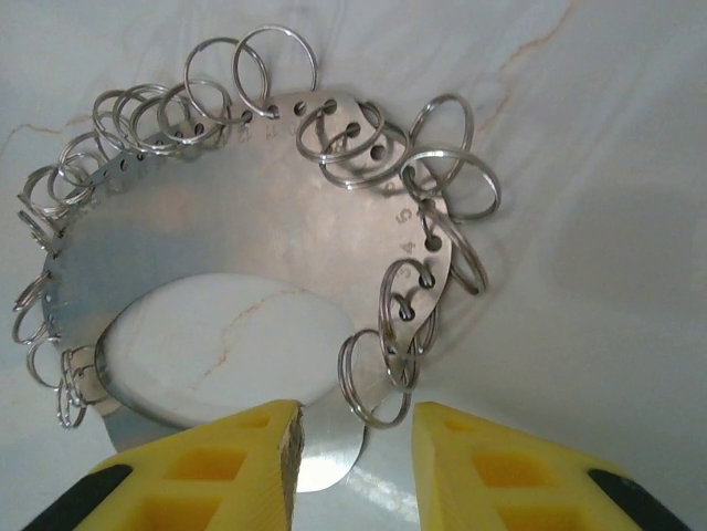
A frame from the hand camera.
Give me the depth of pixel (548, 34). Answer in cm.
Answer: 9.3 cm.
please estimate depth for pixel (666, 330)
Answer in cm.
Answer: 8.5 cm.
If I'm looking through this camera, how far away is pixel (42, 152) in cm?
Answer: I'd estimate 18.9 cm.
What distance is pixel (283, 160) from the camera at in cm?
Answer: It's roughly 12.7 cm from the lens.
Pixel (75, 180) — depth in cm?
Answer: Pixel (75, 180) sits about 17.9 cm away.
